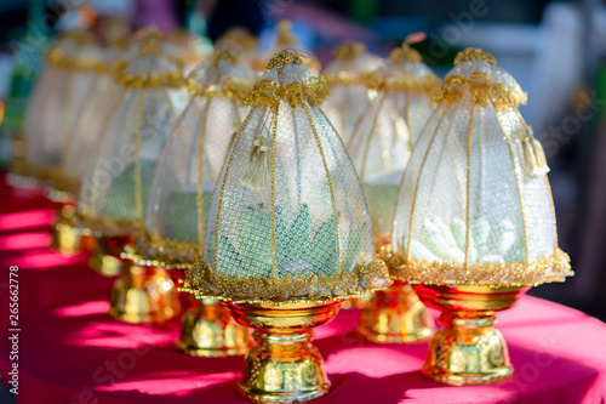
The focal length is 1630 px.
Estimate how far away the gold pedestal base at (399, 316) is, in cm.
138.2
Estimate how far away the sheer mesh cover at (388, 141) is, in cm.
140.8
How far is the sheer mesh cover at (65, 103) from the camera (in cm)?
191.5
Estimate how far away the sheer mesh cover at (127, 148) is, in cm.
143.7
